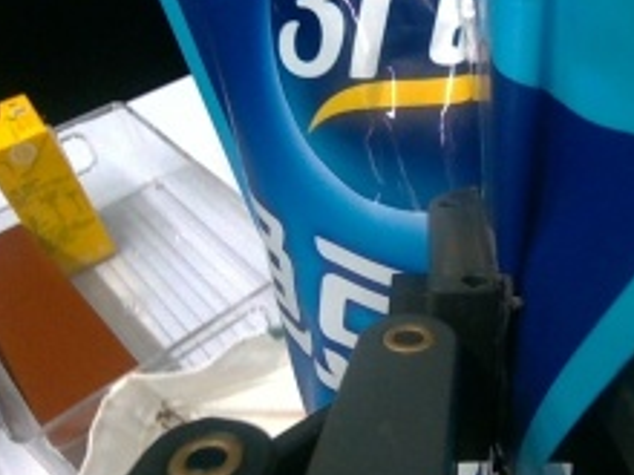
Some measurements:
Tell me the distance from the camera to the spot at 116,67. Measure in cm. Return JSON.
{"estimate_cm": 119.3}
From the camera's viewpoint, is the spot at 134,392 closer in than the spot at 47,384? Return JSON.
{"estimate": true}
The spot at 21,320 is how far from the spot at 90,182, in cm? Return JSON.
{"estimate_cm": 22.1}
